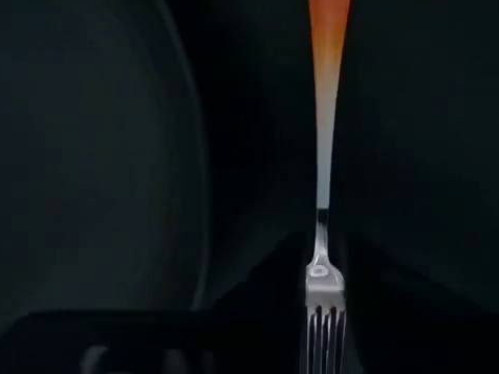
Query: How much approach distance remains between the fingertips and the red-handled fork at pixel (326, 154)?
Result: 3.2 centimeters
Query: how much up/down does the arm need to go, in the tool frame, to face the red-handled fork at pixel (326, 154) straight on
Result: 2.3 centimeters up
